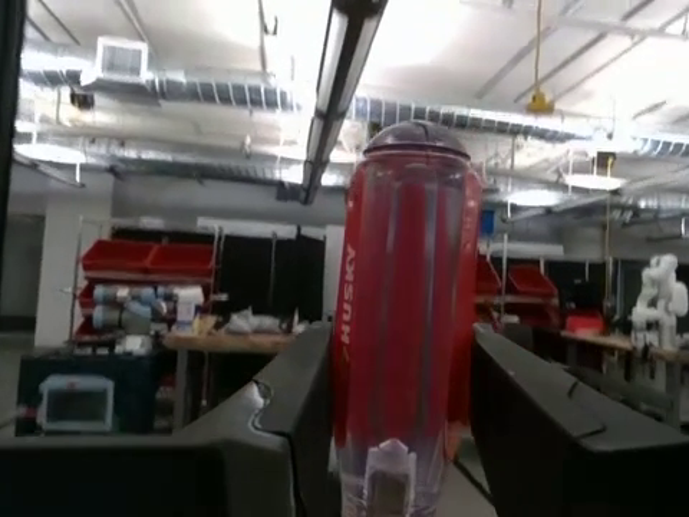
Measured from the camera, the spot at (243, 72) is 3.40m away.
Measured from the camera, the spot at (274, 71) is 3.54m away.
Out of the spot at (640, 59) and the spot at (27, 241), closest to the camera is the spot at (640, 59).
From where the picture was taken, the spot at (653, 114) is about 3.93m away.
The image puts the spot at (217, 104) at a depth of 3.62m.
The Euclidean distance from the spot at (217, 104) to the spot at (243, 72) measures 0.37m.
